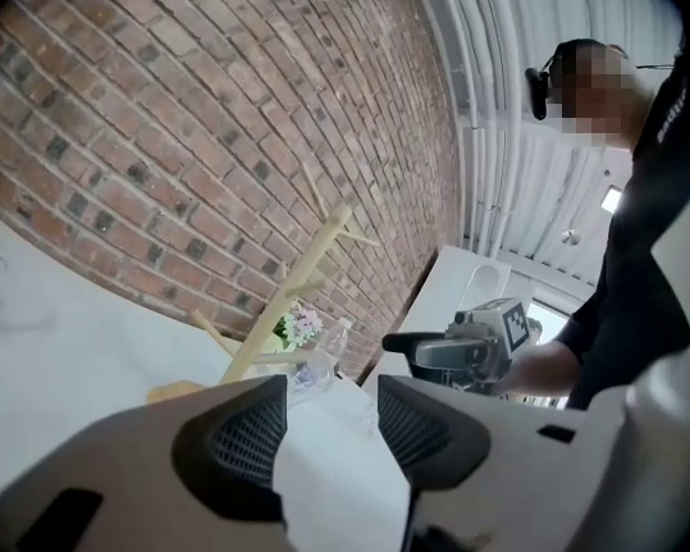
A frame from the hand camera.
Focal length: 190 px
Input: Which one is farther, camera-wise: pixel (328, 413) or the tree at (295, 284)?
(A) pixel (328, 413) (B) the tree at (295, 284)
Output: (A)
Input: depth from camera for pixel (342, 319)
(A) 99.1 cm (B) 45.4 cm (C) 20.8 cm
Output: (B)
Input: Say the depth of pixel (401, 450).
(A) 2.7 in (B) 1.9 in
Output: (A)
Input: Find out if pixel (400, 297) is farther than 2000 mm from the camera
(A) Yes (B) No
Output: (B)
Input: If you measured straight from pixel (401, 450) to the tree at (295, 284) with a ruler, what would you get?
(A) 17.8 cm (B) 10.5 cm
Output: (A)
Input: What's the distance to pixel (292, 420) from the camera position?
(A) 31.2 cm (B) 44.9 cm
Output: (A)
